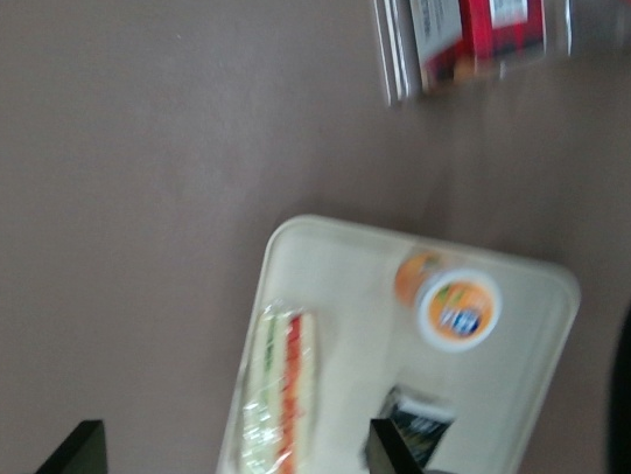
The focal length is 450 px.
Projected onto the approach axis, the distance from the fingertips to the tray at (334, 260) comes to 228 millimetres.
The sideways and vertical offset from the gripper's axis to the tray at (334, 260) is 62 millimetres right and 32 millimetres up.
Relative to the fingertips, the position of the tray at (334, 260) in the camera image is higher.
